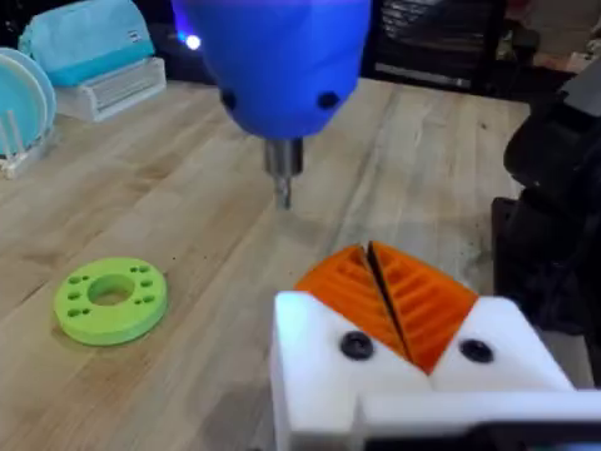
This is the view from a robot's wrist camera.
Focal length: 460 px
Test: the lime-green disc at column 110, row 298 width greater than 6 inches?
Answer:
No.
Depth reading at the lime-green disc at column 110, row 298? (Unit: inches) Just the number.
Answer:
15.6
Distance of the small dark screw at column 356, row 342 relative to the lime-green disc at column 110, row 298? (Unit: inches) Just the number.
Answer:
12.6
